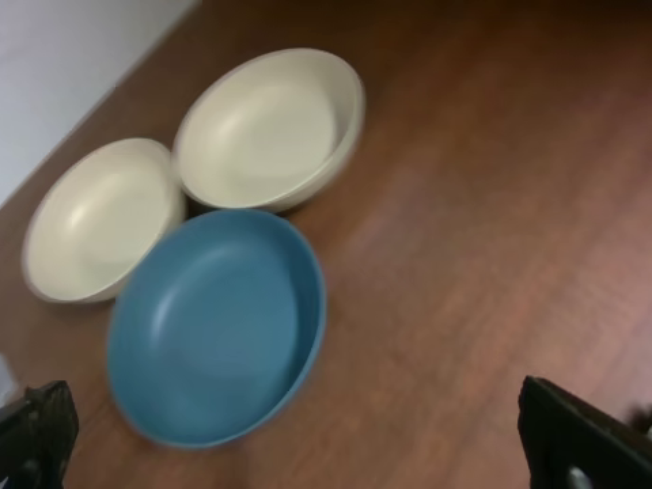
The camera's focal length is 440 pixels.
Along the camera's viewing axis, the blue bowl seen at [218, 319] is 16.1 in out.
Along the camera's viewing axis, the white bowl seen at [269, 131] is 19.5 in out.
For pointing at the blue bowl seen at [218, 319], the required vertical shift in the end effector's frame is down.
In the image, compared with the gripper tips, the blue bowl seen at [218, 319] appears higher.
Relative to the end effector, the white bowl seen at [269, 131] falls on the left.
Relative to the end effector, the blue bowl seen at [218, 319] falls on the left.
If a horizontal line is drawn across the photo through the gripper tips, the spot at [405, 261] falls above it.
